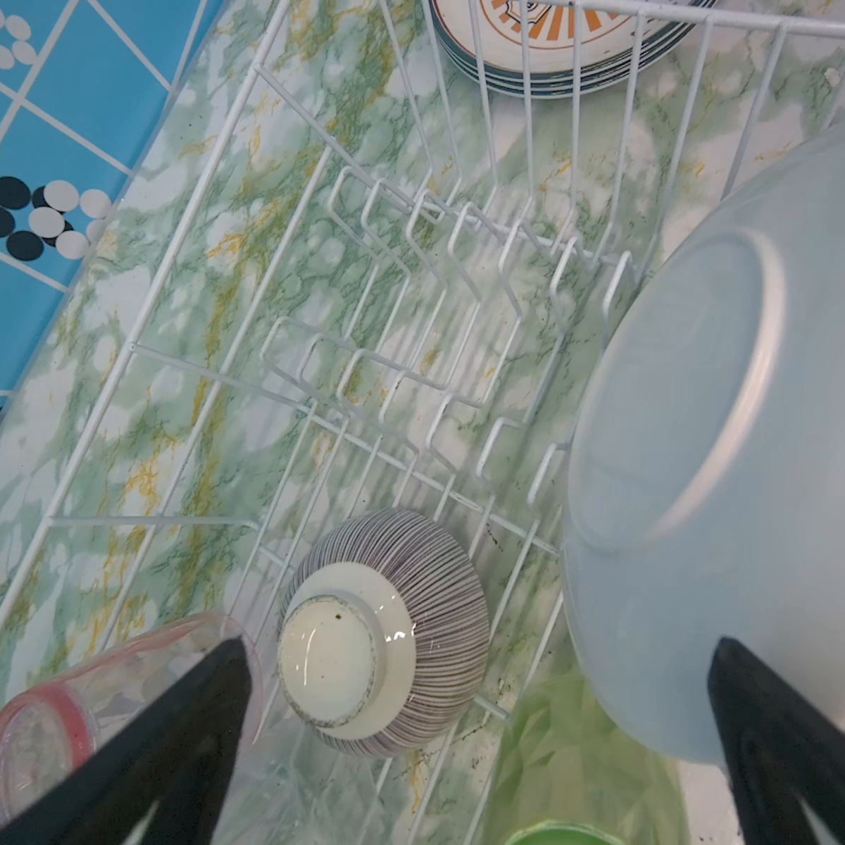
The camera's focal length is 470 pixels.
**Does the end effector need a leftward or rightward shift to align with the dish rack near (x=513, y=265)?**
Right.

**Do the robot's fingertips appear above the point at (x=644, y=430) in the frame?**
No.

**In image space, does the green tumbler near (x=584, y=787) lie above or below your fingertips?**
Below.

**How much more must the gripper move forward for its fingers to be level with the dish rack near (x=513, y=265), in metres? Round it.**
0.24 m.

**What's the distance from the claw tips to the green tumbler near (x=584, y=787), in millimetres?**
104 mm.

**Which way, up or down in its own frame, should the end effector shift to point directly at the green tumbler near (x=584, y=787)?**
Down.

